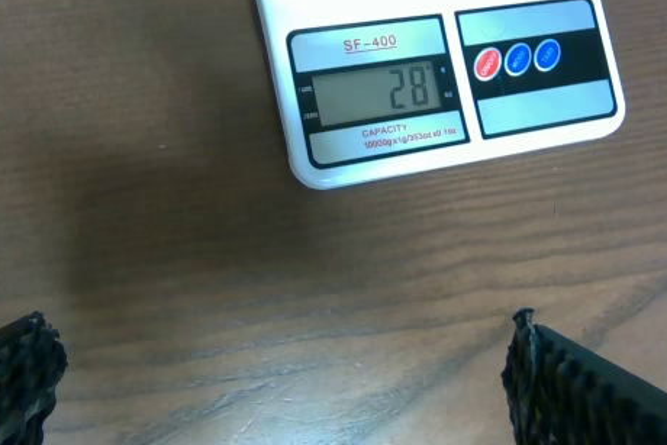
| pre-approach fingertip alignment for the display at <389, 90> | 0.041 metres right; 0.023 metres up |
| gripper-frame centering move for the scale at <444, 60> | 0.065 metres right; 0.033 metres up |
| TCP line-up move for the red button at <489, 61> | 0.085 metres right; 0.032 metres up |
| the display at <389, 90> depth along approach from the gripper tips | 0.116 metres |
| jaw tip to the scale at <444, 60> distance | 0.146 metres |
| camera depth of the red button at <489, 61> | 0.197 metres |
